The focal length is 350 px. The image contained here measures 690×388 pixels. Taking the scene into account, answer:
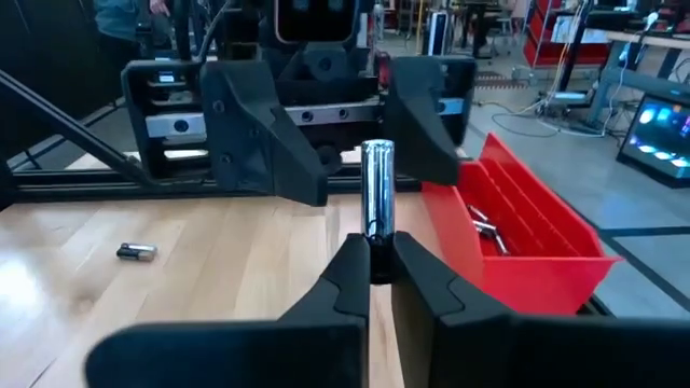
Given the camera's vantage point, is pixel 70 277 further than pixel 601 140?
No

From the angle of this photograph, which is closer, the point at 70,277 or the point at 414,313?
the point at 414,313

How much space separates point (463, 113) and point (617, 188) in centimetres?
253.5

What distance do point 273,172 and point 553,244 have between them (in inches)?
12.31

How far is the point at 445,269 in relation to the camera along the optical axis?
0.08 m

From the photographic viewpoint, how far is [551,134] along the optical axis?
294.1 centimetres

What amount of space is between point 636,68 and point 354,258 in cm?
375.1

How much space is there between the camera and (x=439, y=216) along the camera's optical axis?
427mm

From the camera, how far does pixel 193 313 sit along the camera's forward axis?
341 mm

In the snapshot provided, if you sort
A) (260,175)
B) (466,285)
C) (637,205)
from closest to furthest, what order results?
1. (466,285)
2. (260,175)
3. (637,205)

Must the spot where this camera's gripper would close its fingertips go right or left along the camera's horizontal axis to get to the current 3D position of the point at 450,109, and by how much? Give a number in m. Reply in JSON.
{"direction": "right", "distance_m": 0.051}

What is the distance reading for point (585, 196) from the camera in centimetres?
205.9

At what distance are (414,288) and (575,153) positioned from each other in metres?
3.08

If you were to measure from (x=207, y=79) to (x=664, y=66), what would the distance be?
11.945ft

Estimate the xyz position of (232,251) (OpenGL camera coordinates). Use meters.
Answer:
(-0.136, -0.070, -0.423)

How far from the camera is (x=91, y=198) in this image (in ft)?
1.72

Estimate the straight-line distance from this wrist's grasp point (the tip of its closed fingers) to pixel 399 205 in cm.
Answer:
41.3

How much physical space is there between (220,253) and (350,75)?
0.31 meters

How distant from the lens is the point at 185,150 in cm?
17.7

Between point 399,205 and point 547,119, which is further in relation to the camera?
point 547,119

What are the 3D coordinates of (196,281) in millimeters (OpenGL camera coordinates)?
(-161, -96, -379)

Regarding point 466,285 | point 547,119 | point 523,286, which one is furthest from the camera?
point 547,119

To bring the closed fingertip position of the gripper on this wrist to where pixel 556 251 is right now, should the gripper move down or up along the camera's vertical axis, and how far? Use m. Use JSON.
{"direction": "down", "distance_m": 0.036}

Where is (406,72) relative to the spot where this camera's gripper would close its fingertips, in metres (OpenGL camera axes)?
(0.020, 0.077, -0.059)

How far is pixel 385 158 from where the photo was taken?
3.99 inches

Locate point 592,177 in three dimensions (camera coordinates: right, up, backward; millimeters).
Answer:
(1626, 112, -2262)

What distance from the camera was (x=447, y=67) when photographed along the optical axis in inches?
7.64
